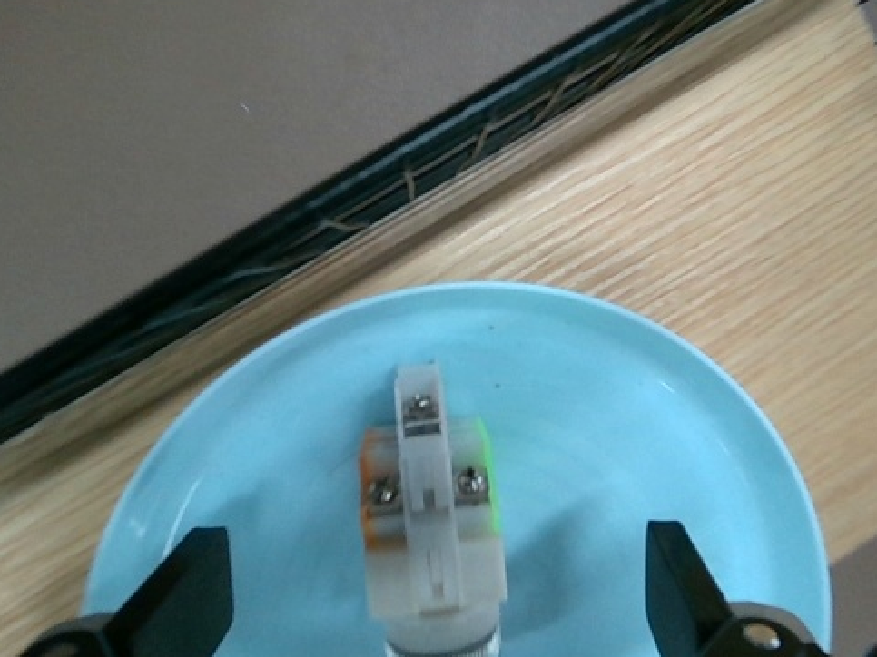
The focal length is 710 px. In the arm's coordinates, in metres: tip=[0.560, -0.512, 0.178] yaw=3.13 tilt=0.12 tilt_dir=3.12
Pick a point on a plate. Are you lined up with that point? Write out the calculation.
Plate: pixel (616, 421)
Where the gripper would land: (442, 540)
Gap right in the image: about 0.047 m
Gap up in the image: about 0.021 m
Image right, in the arm's axes = (cos(yaw), sin(yaw)) = (cos(3.13), sin(3.13)) = (-1.000, 0.012)
Image up, in the arm's axes = (-sin(yaw), cos(yaw)) = (-0.012, -1.000)
Move = gap right * image right + gap up * image up = 0.047 * (-1.000, 0.012) + 0.021 * (-0.012, -1.000) = (-0.047, -0.020) m
Goal = tip + move = (0.560, -0.512) + (-0.047, -0.020) = (0.513, -0.532) m
Length of the move = sqrt((-0.047)^2 + (-0.020)^2) = 0.051 m
Lined up (within 0.02 m)? 0.051 >= 0.02, so no
